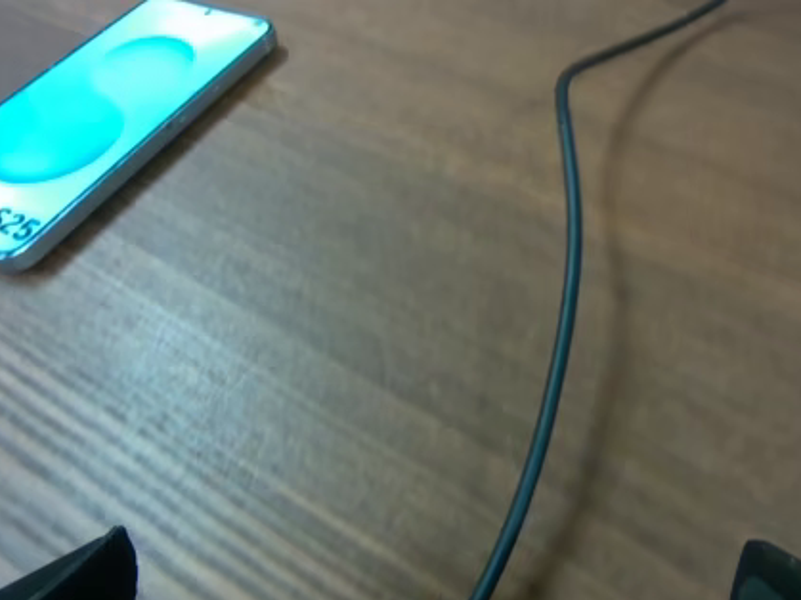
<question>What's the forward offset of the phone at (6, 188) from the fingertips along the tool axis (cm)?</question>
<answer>13.2cm</answer>
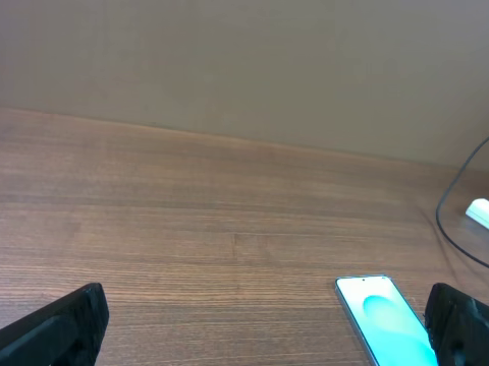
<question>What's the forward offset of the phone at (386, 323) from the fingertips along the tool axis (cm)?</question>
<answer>14.9cm</answer>
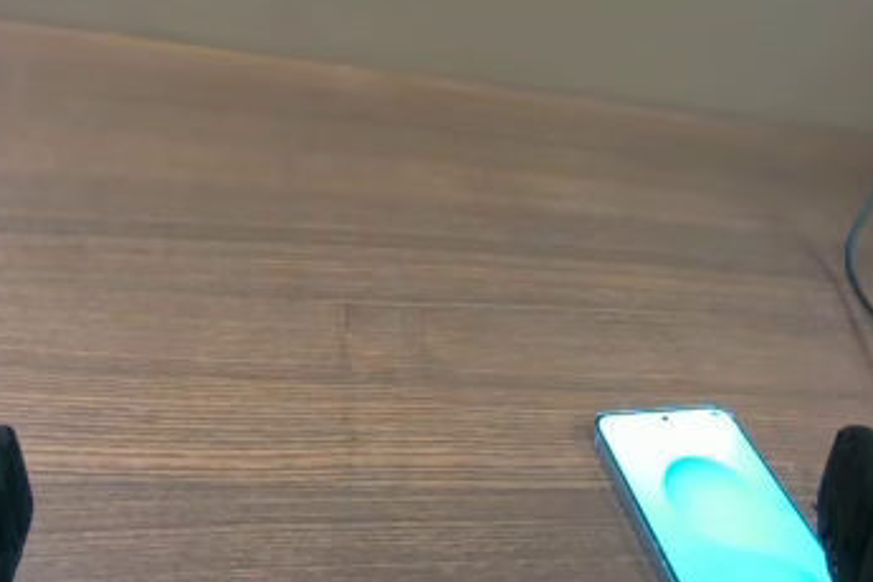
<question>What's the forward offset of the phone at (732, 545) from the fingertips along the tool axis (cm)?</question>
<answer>14.1cm</answer>
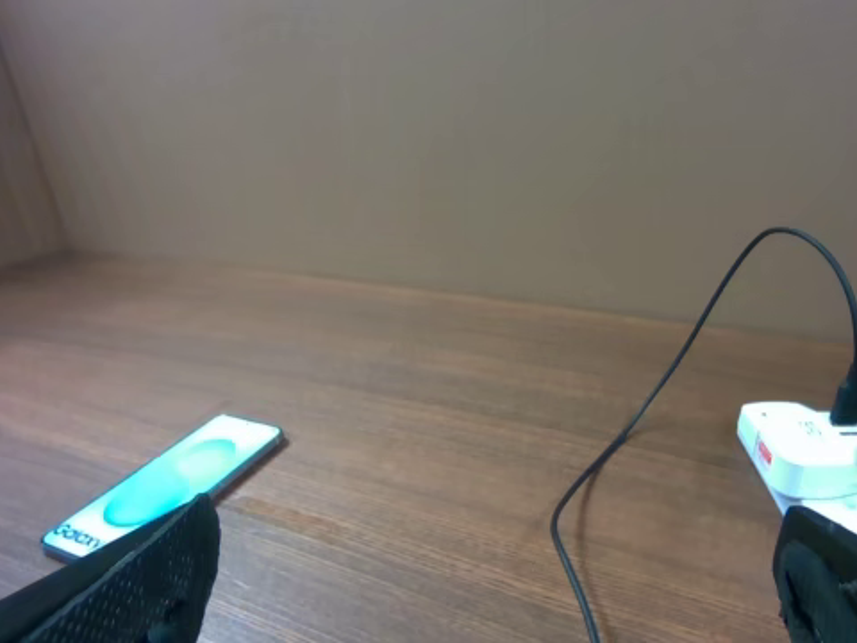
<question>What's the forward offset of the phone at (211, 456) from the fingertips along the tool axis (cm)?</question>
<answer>26.0cm</answer>
